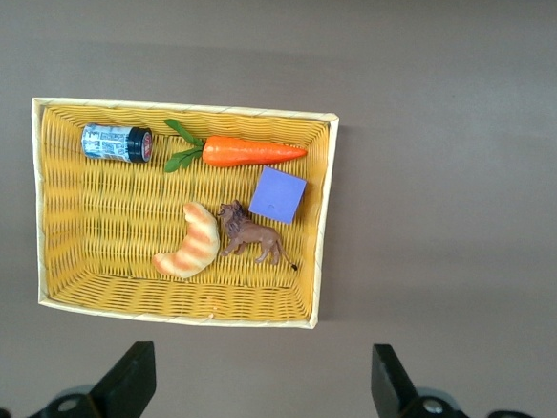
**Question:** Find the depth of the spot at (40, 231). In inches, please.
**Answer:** 19.8

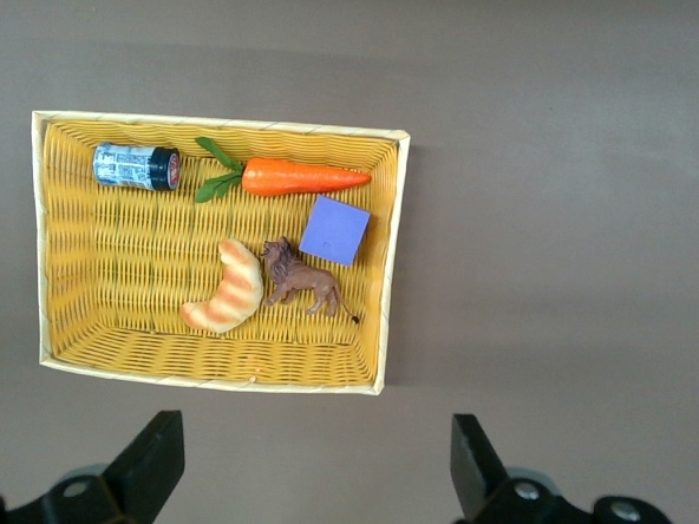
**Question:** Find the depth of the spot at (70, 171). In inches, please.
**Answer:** 19.9

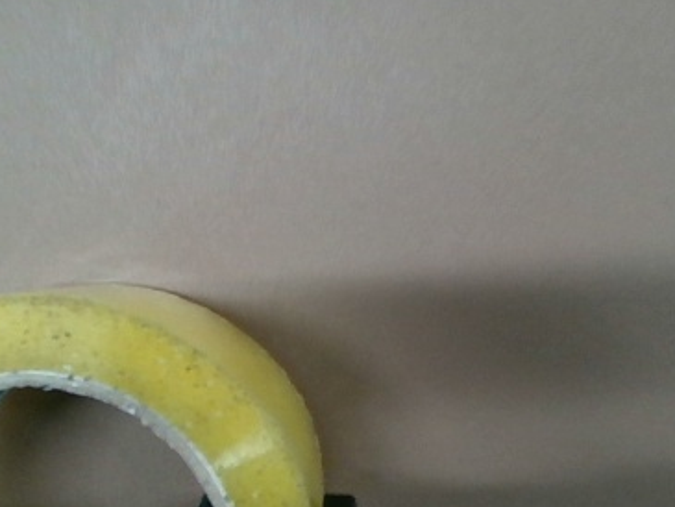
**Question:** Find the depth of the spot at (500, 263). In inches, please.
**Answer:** 7.1

